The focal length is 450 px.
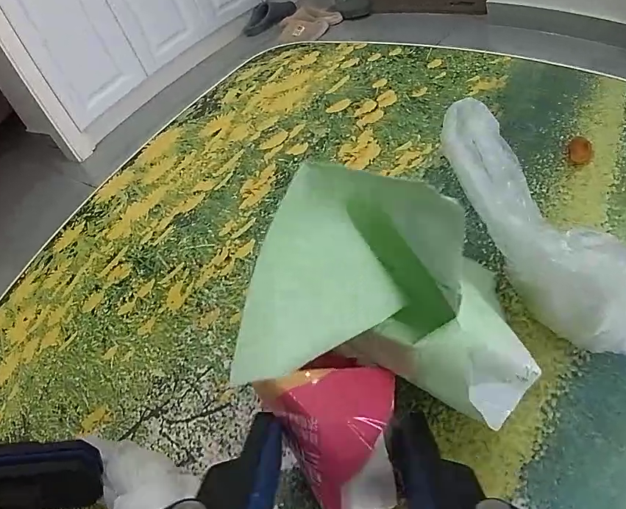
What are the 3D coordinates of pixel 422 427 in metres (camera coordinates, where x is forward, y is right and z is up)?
(0.100, 0.026, -0.041)

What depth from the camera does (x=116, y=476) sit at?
126 mm

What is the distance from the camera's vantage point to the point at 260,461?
0.092 meters

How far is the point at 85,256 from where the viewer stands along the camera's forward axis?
251 mm

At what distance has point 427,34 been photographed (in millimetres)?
1407

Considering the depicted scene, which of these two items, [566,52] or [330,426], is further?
[566,52]

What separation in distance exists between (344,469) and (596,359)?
0.085 meters

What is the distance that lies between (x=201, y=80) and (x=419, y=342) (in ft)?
6.017

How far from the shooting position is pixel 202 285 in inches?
7.72

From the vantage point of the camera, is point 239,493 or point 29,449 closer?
point 239,493

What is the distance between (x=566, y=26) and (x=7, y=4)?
73.33 inches

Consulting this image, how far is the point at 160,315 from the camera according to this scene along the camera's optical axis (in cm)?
19.3

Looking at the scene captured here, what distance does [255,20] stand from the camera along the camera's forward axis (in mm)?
1922

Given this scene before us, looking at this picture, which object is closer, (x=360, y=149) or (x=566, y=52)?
(x=360, y=149)

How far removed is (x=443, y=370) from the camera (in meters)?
0.101

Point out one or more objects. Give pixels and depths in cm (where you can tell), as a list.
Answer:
- green paper sheet [347, 271]: 9.4 cm
- clear plastic bag [568, 256]
- flower-print table [126, 256]: 23.4 cm

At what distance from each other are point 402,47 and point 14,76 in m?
1.691

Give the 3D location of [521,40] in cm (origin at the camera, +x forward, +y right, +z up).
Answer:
(122.8, 64.6, 71.1)
